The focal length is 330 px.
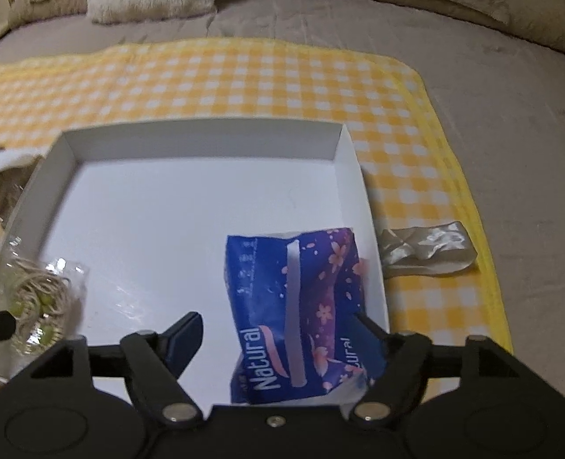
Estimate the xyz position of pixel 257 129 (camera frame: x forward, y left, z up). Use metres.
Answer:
(0.325, 0.025, 0.102)

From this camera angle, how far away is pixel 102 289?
0.835ft

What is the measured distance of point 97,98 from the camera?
0.423m

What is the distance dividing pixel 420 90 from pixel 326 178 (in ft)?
0.916

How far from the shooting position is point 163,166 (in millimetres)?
337

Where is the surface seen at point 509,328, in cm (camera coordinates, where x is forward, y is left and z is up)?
(25.2, -22.0, -9.4)

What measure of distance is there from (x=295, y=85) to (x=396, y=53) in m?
0.260

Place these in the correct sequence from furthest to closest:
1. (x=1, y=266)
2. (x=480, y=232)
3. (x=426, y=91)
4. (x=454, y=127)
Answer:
(x=426, y=91) → (x=454, y=127) → (x=480, y=232) → (x=1, y=266)

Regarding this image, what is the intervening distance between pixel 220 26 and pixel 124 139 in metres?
0.394

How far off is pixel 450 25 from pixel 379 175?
69.0 cm

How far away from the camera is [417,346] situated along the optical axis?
0.082 m

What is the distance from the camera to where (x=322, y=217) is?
1.022ft

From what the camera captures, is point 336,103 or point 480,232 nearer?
point 480,232

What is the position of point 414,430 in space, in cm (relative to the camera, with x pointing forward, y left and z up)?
(4.7, -2.4, -3.6)

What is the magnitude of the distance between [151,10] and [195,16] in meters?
0.104

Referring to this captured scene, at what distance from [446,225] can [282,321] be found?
0.649ft

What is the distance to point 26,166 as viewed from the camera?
0.312 metres

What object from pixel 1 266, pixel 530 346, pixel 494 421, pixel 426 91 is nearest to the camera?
pixel 494 421

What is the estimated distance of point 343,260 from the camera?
0.679ft

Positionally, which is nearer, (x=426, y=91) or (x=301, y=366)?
(x=301, y=366)

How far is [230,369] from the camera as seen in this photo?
0.222 metres

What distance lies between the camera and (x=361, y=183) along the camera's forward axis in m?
0.272

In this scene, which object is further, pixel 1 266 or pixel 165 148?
pixel 165 148
